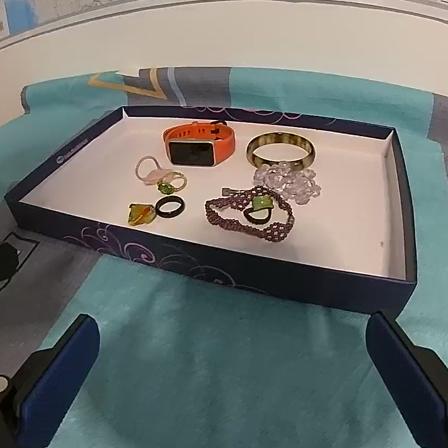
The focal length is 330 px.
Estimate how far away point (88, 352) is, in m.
0.098
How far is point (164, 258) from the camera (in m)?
0.190
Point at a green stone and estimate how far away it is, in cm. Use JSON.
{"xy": [262, 201], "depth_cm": 23.1}
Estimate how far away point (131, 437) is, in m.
0.123
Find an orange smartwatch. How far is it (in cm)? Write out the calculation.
Position in the image: (200, 143)
Edge pixels: (165, 145), (235, 143)
Span in pixels = √((235 − 165)² + (145 − 143)²) = 70 px
True span ≈ 6.2 cm
Depth = focal length × true span / span in pixels = 330 × 6.2 / 70 = 29.2 cm
